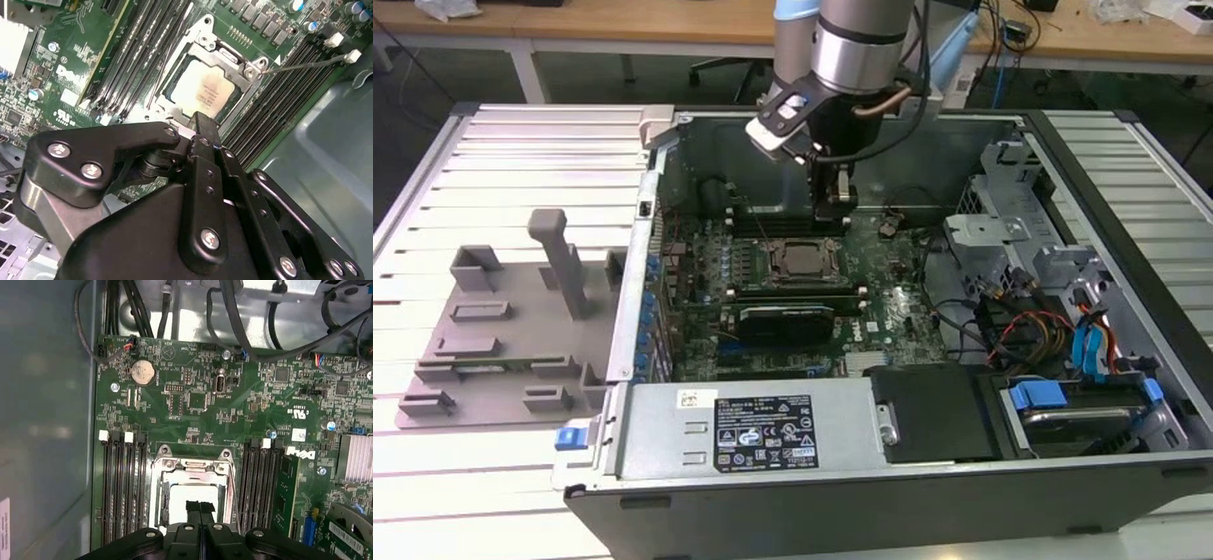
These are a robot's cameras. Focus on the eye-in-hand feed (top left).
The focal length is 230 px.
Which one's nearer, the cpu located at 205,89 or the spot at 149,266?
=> spot at 149,266
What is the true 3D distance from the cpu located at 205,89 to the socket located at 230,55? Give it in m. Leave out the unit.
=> 0.034
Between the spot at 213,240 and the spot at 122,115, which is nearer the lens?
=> spot at 213,240
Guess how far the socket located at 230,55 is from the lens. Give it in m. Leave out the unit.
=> 0.185
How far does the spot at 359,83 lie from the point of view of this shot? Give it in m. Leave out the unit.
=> 0.178
